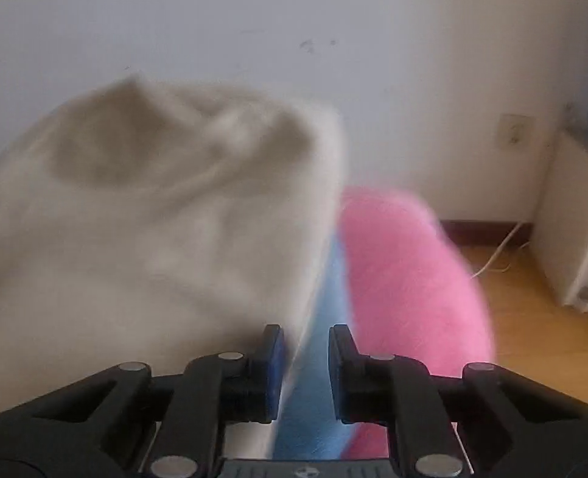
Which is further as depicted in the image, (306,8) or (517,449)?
(306,8)

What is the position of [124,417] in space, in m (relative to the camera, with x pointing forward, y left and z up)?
(0.071, 0.029, -0.031)

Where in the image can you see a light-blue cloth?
(321, 298)

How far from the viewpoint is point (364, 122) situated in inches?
36.38

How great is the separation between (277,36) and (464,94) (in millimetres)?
400

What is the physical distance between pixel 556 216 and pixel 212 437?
114.5cm

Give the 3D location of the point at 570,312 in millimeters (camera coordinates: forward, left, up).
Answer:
(962, -675, -184)

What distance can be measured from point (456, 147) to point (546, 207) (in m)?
0.320

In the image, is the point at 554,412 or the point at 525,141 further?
the point at 525,141

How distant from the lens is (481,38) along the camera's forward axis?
0.790 meters

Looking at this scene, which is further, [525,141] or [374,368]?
[525,141]

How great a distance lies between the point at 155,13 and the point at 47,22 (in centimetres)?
25.9

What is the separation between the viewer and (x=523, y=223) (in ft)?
3.455

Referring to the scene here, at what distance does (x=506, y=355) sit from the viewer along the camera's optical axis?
879 mm

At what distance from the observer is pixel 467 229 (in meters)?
1.073

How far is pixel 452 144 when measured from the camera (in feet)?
3.084

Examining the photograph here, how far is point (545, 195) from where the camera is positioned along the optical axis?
100.5 cm

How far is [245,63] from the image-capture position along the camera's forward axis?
0.859 metres

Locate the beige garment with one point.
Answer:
(141, 237)
